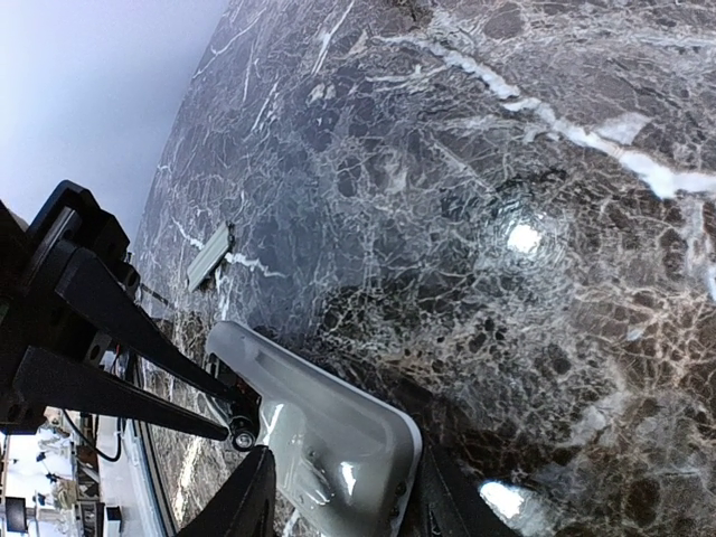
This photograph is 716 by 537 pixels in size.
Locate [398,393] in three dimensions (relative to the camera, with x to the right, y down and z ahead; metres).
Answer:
(0.016, 0.037, 0.111)

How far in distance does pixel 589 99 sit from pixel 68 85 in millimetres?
710

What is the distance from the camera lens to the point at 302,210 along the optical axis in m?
0.174

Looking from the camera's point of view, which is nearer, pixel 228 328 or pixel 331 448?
pixel 331 448

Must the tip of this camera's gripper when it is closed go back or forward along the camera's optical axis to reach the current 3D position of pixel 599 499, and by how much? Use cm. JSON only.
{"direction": "back", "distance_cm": 3.3}

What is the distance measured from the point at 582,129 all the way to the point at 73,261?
0.523 feet

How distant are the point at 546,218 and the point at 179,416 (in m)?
0.130

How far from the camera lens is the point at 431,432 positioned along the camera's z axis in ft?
0.325

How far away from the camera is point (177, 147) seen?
0.474 meters

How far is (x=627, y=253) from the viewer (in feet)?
0.225

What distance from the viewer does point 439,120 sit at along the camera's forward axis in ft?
0.392

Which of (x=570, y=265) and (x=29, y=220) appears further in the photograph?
(x=29, y=220)

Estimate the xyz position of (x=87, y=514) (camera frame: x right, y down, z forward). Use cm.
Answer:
(-217.6, 204.8, 224.5)

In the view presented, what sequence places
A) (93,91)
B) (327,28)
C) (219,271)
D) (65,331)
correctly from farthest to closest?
1. (93,91)
2. (219,271)
3. (327,28)
4. (65,331)

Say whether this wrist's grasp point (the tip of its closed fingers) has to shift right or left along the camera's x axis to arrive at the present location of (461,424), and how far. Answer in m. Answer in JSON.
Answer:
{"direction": "right", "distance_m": 0.030}

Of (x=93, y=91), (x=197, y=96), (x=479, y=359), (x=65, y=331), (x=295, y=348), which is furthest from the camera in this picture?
(x=93, y=91)

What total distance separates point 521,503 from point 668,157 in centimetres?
8.7

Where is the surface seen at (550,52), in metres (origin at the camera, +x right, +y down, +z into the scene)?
(0.060, -0.064, 0.089)

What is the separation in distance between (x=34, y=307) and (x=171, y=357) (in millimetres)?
53

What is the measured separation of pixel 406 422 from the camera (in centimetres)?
9.6

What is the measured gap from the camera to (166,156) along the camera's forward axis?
0.543m

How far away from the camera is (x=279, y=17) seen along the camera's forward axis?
0.912ft

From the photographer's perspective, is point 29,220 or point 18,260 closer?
point 18,260

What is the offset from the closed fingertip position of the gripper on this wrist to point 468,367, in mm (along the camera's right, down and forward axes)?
(31, -26, 2)

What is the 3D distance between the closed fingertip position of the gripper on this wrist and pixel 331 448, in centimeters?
0.9

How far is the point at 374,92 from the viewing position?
5.93 inches

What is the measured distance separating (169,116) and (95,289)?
1.922 ft
